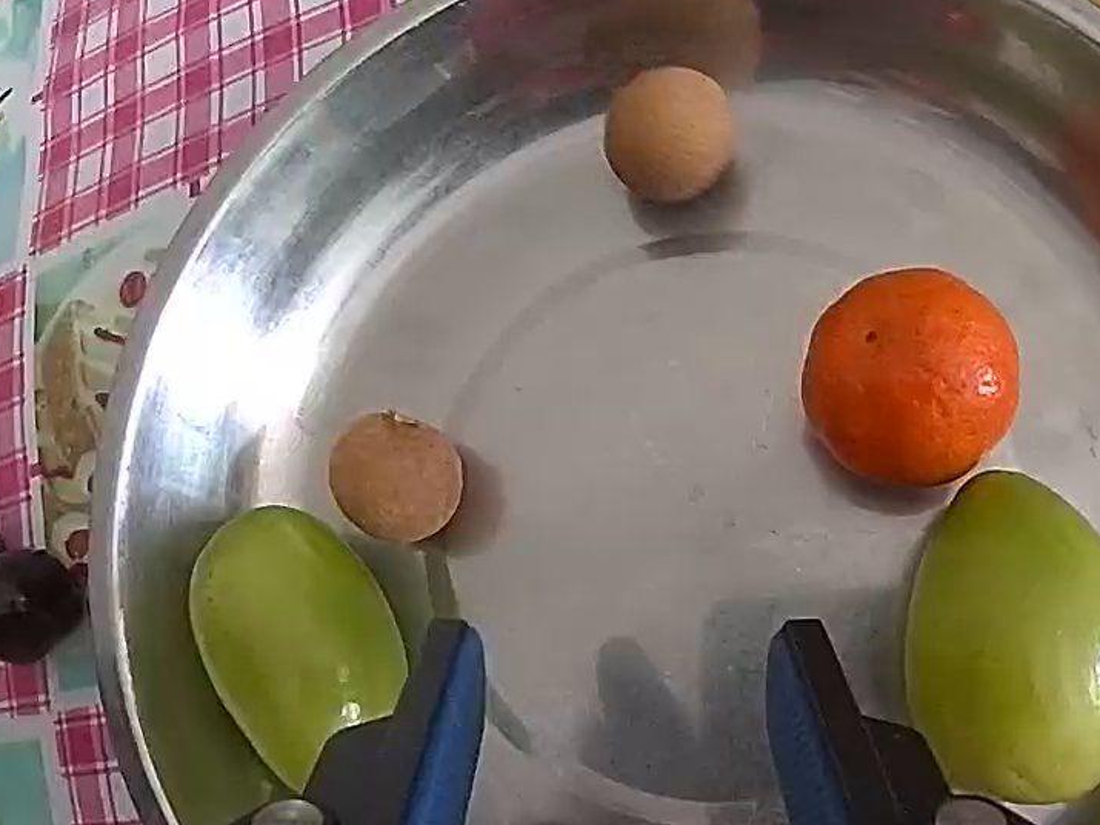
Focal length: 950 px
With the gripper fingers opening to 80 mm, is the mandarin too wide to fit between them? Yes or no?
no
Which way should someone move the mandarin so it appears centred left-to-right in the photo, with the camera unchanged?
left
